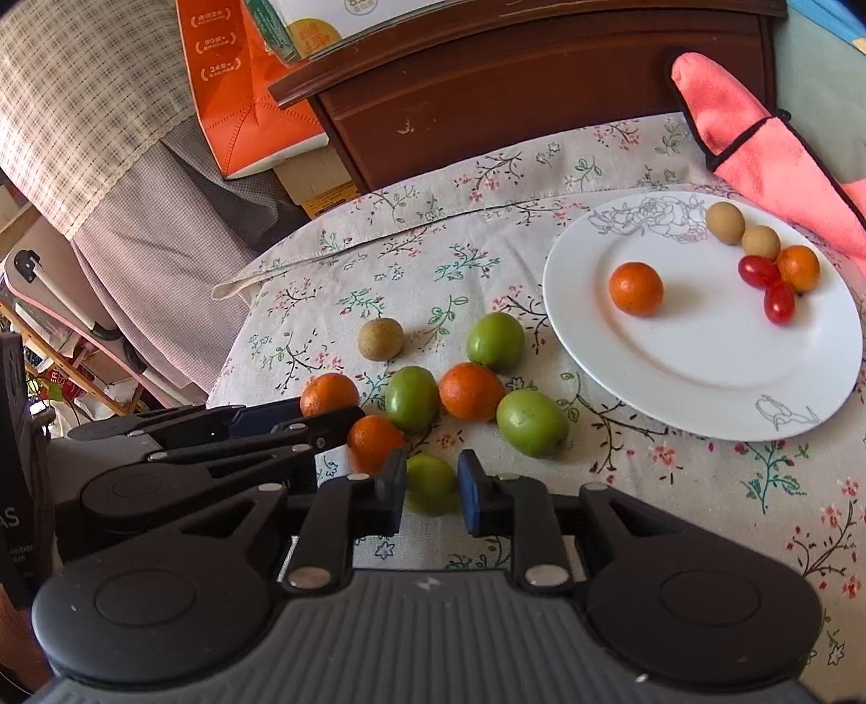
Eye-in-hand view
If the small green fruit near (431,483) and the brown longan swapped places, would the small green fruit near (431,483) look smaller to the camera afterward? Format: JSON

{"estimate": "yes"}

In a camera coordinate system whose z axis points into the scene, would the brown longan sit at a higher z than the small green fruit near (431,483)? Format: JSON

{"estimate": "yes"}

